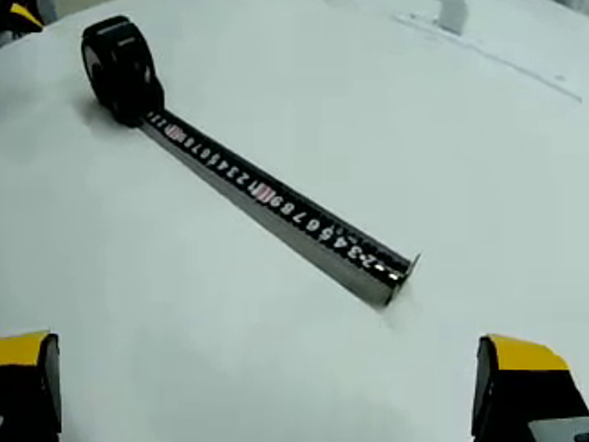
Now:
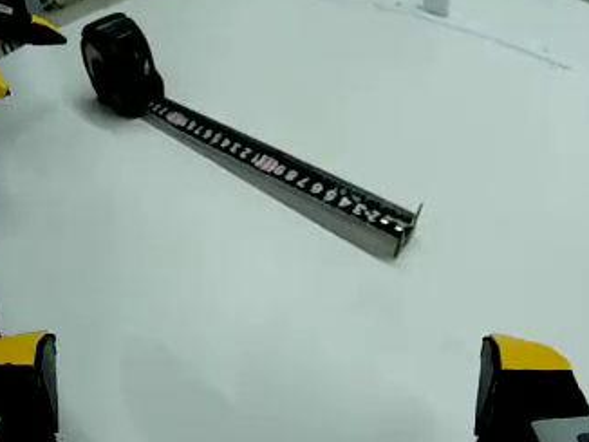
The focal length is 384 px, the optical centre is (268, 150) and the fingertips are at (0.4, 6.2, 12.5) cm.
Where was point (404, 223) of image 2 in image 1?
[399, 271]
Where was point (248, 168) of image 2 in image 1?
[244, 196]
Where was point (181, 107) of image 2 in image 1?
[180, 121]
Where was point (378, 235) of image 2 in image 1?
[371, 283]
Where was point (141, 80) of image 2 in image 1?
[141, 89]
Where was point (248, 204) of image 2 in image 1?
[242, 232]
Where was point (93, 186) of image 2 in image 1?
[87, 192]
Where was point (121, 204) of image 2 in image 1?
[113, 221]
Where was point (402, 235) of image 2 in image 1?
[395, 285]
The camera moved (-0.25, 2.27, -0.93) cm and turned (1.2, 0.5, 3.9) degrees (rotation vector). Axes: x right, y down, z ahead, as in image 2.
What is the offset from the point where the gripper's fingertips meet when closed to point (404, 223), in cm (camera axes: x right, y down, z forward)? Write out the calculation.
Same point in image 1: (399, 271)
Lens distortion: too large to triangulate
Depth ≈ 19.5 cm
Right of the camera ≈ 7.3 cm
Down from the camera ≈ 3.9 cm
Offset = (right, down, depth) - fingertips = (7.3, 3.9, 19.5) - (0.4, 6.2, 12.5) = (6.9, -2.3, 7.0) cm
Would closing now pinch that exact spot? no
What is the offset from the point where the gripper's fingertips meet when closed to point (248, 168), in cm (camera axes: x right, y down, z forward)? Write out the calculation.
Same point in image 1: (244, 196)
Lens distortion: small
Corrected for the turn = (244, 196) rotated by (-1.2, -0.5, -3.9) degrees = (244, 206)
Disparity in y = 206 - 168 = 38 px
Pixels from centre = 206 - 150 = 56 px
Depth = (focal length * move down - pixels from centre * move ahead) / disparity = (384 * 2.27 - 56 * (-0.93)) / 38 = (871.68 - (-52.08)) / 38 = 923.76 / 38 = 24.3 cm
Right of the camera = (x - centre x) * depth / focal length = (248 - 268) * 24.3 / 384 = -1.3 cm
Down from the camera = (y - centre y) * depth / focal length = (168 - 150) * 24.3 / 384 = 1.1 cm
Offset = (right, down, depth) - fingertips = (-1.3, 1.1, 24.3) - (0.4, 6.2, 12.5) = (-1.7, -5.1, 11.8) cm
Would closing now pinch that exact spot? no
